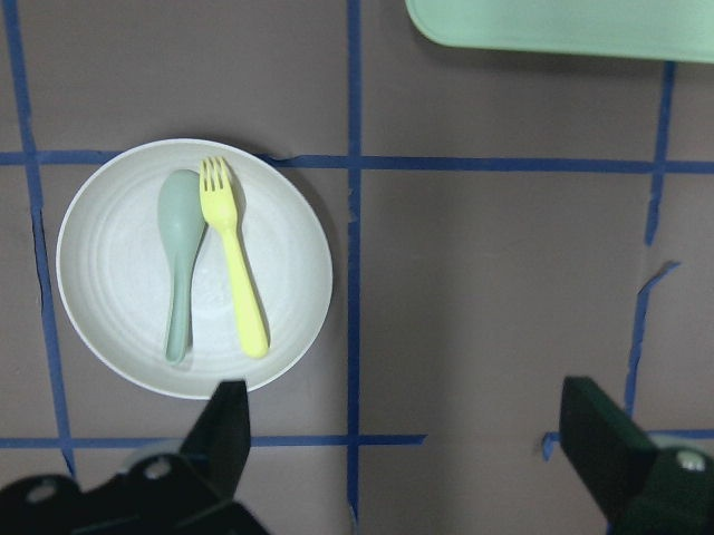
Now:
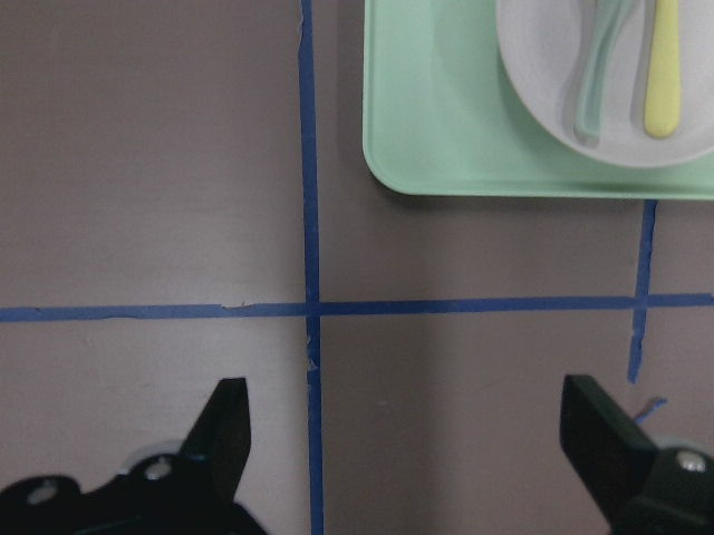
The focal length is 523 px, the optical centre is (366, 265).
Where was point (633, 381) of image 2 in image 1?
[649, 244]
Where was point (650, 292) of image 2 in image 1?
[668, 158]
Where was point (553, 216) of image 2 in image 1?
[581, 79]
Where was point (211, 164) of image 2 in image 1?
[265, 16]
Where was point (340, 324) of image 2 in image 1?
[379, 178]
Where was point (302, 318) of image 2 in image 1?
[345, 170]
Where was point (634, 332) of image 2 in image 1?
[651, 196]
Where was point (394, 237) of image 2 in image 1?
[432, 95]
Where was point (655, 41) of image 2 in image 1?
out of view
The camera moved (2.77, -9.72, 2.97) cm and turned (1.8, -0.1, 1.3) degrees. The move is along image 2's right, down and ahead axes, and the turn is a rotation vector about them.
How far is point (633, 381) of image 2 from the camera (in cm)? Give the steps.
Same point in image 1: (649, 244)
Lens distortion: small
Corrected for the turn = (649, 244) rotated by (-1.8, 0.1, -1.3) degrees = (650, 254)
Parallax in y = 254 − 381 = -127 px
Pixels from centre = 254 − 265 = -11 px
Depth = (focal length × move down − pixels from centre × move ahead) / parallax = (523 × (-9.72) − (-11) × 2.97) / (-127) = (-5083.56 − (-32.67)) / (-127) = -5050.89 / (-127) = 39.8 cm
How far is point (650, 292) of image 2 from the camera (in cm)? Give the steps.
Same point in image 1: (668, 158)
Lens distortion: small
Corrected for the turn = (668, 158) rotated by (-1.8, 0.1, -1.3) degrees = (665, 168)
Parallax in y = 168 − 292 = -124 px
Pixels from centre = 168 − 265 = -97 px
Depth = (focal length × move down − pixels from centre × move ahead) / parallax = (523 × (-9.72) − (-97) × 2.97) / (-124) = (-5083.56 − (-288.09)) / (-124) = -4795.47 / (-124) = 38.7 cm
